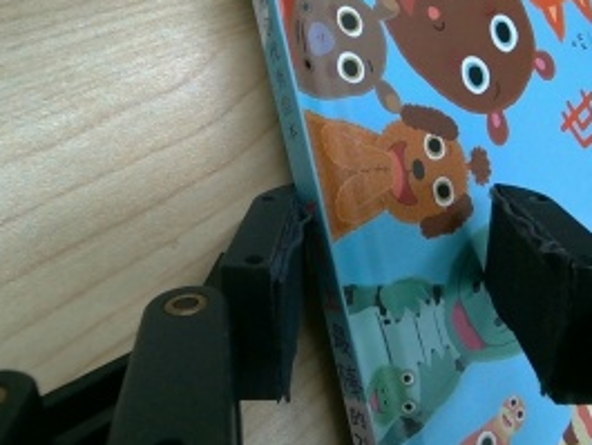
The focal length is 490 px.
What depth does the camera see the point at (474, 10) at?
Answer:
approx. 4.4 inches
Who's farther from the camera here, the point at (112, 262) or the point at (539, 320)?
Answer:
the point at (112, 262)
How far away from the viewer does the point at (510, 180) sit?
Answer:
approx. 4.3 inches
Give an estimate of the distance between the point at (539, 320) and the point at (376, 218).
Answer:
approx. 1.4 inches
